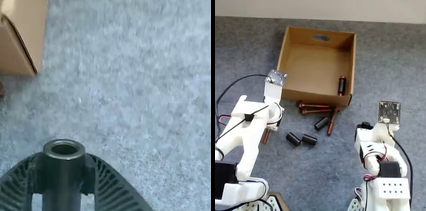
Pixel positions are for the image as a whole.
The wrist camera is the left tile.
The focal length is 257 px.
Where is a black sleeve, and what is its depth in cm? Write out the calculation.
Position in the image: (61, 177)
Opposite edges: (42, 181), (84, 181)
Apparent size = 84 − 42 = 42 px
Real size ≈ 1.9 cm
Depth = focal length × real size / apparent size = 257 × 1.9 / 42 = 11.6 cm
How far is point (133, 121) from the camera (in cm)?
17.7
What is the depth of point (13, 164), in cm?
17.2
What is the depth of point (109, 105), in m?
0.181
